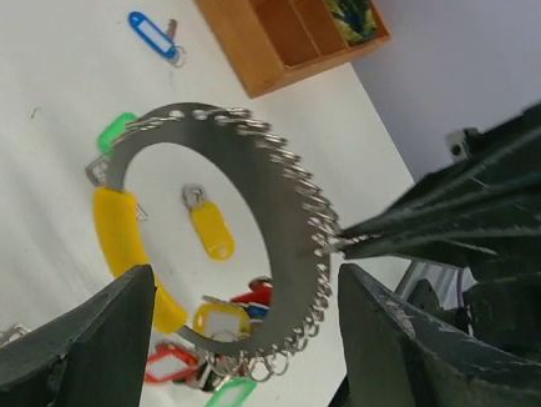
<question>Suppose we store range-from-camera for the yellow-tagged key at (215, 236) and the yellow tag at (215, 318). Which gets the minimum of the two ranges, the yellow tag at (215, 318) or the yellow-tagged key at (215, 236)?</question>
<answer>the yellow tag</answer>
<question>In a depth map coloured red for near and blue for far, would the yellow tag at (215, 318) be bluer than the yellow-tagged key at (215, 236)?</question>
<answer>no</answer>
